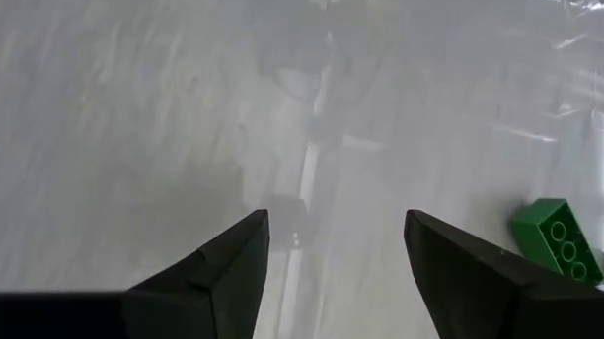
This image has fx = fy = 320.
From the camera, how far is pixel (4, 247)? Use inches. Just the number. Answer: 6.0
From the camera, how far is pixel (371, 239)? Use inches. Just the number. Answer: 7.9
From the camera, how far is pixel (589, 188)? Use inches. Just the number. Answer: 10.0
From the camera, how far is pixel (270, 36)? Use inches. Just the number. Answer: 7.5
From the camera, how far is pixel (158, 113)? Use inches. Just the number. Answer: 6.8
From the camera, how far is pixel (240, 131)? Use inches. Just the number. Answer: 7.2
